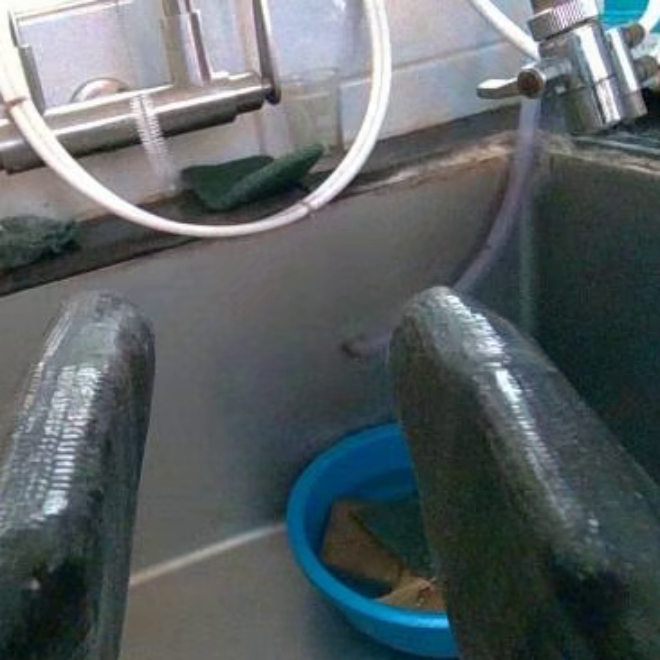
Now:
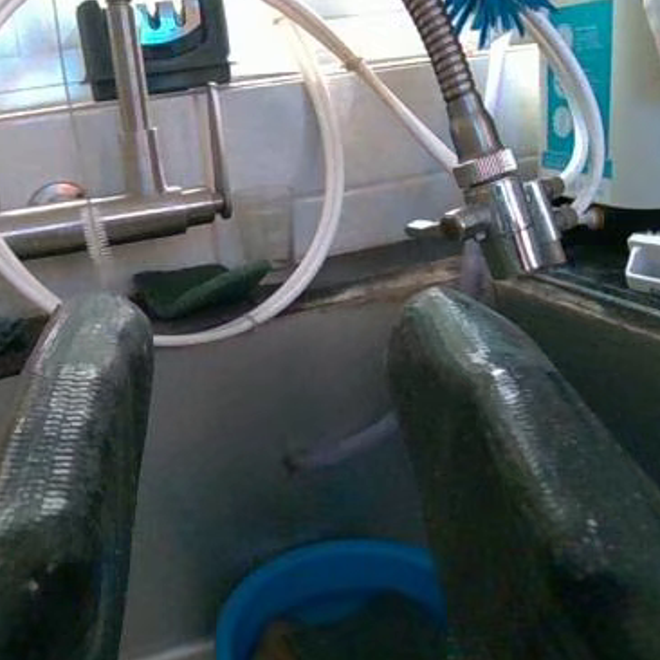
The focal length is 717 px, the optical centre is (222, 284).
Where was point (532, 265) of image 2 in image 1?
[614, 117]
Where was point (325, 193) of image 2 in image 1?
[372, 74]
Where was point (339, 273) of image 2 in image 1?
[391, 155]
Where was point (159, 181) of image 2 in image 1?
[205, 67]
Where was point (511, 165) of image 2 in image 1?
[592, 10]
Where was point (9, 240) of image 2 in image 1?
[61, 138]
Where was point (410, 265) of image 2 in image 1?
[462, 144]
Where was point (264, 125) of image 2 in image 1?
[306, 4]
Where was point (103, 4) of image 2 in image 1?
out of view
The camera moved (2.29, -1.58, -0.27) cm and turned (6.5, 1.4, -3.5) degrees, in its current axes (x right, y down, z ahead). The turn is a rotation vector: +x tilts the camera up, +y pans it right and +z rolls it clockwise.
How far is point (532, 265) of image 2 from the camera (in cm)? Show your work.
Match in image 1: (614, 117)
Lens distortion: small
With the camera's turn undone = (614, 117) rotated by (-6.5, -1.4, 3.5) degrees = (592, 225)
Disparity in x = 592 − 532 = 60 px
Pixels from centre = 592 − 222 = 370 px
Depth = (focal length × move right − pixels from centre × move ahead) / disparity = (717 × 2.29 − 370 × (-0.27)) / 60 = (1641.93 − (-99.9)) / 60 = 1741.83 / 60 = 29.0 cm
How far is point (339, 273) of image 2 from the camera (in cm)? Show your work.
Match in image 1: (391, 155)
Lens distortion: small
With the camera's turn undone = (391, 155) rotated by (-6.5, -1.4, 3.5) degrees = (375, 248)
Disparity in x = 375 − 339 = 36 px
Pixels from centre = 375 − 222 = 153 px
Depth = (focal length × move right − pixels from centre × move ahead) / disparity = (717 × 2.29 − 153 × (-0.27)) / 36 = (1641.93 − (-41.31)) / 36 = 1683.24 / 36 = 46.8 cm
